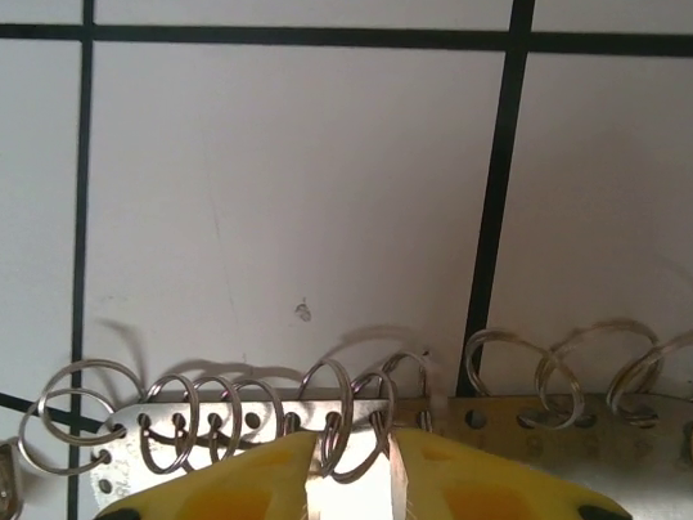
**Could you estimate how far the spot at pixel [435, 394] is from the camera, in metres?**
0.106 metres

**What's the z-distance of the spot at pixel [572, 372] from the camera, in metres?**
0.098 metres

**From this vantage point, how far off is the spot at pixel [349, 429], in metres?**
0.112 metres

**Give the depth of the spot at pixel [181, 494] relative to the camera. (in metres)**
0.068 metres

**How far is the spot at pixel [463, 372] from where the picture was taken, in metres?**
0.104 metres

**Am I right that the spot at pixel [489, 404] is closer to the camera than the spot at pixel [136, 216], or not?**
yes

